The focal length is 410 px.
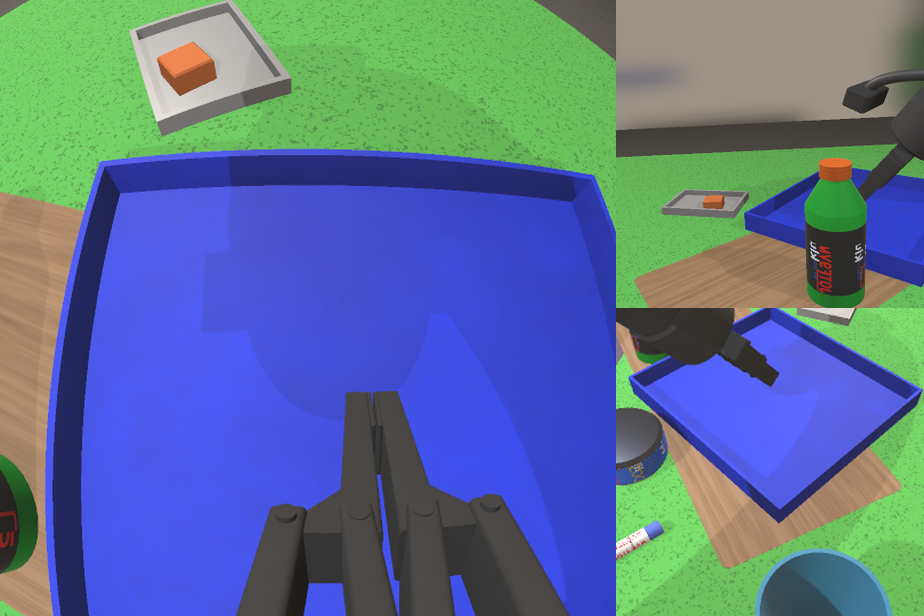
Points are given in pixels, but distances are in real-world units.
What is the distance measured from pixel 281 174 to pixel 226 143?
0.156 ft

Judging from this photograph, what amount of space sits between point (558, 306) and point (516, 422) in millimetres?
63

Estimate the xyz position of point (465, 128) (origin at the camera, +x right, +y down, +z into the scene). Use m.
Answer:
(0.094, -0.108, 0.220)

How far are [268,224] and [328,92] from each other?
10.4cm

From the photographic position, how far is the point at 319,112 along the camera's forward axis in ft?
0.725

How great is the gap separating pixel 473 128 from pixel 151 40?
23.6 centimetres

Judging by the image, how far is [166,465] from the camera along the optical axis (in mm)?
150

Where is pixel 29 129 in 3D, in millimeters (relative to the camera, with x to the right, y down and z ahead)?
(-192, -120, 221)

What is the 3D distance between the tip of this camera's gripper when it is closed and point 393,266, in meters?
0.075

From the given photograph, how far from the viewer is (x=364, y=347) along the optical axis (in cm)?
16.9

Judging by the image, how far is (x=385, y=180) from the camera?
19.3 cm

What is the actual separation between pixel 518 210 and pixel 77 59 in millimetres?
329

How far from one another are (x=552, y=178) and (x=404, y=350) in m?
0.123

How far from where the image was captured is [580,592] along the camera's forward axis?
127 millimetres

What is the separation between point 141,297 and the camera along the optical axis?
6.90 inches

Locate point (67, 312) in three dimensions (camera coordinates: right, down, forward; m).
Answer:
(-0.097, 0.002, 0.148)

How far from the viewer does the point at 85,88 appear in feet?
0.766

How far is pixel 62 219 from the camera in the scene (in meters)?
0.194

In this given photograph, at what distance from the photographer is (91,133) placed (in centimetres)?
21.6
